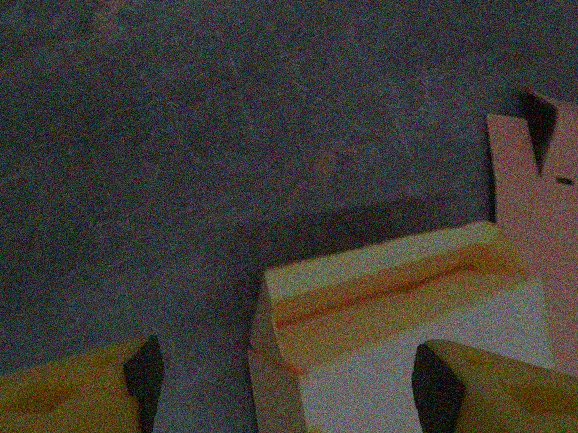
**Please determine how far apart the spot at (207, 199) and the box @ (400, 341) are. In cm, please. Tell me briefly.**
Close to 9.6 centimetres.

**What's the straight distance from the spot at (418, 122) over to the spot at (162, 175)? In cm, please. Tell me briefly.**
About 15.7 centimetres apart.

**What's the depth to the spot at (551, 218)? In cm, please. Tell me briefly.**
Estimated at 28.0 centimetres.

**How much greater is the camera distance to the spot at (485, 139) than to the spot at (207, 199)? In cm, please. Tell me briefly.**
About 10.5 centimetres.

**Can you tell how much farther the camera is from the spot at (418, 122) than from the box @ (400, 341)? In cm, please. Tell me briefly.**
My estimate is 8.5 centimetres.

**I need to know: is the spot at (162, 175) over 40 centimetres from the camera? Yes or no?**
no

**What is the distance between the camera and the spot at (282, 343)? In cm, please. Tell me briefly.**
15.8 centimetres.

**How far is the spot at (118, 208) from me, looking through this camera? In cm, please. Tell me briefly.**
It's about 14.9 centimetres away.

